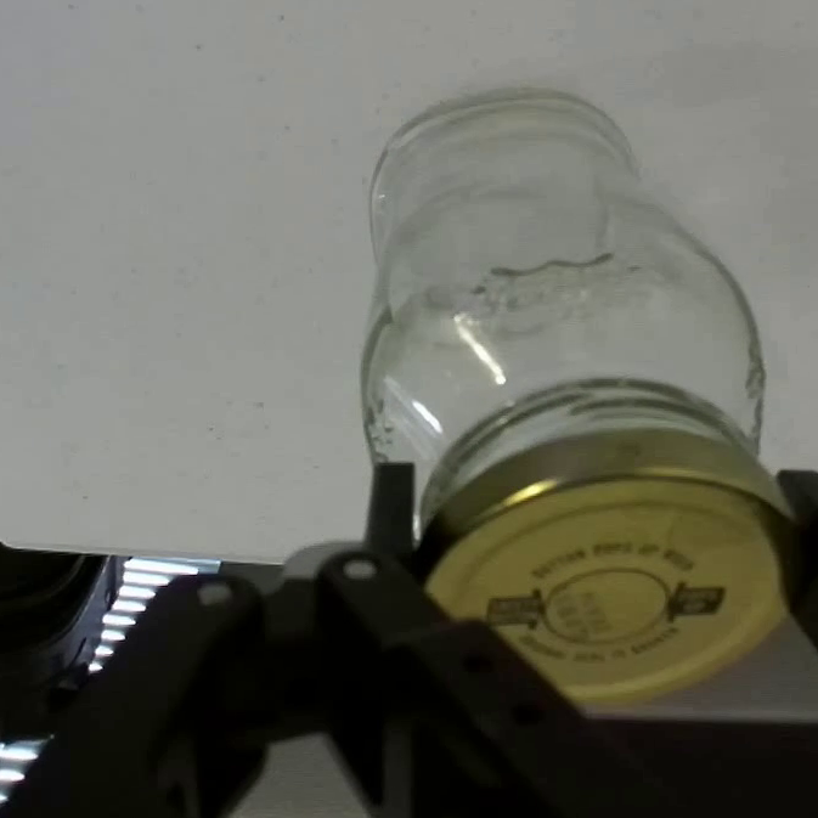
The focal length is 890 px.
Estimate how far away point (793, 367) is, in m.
0.33
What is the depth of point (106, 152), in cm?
28.1
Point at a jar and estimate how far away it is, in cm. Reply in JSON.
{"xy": [562, 376], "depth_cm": 15.5}
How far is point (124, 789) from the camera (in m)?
0.08
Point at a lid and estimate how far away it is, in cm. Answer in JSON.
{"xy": [604, 540], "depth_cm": 14.0}
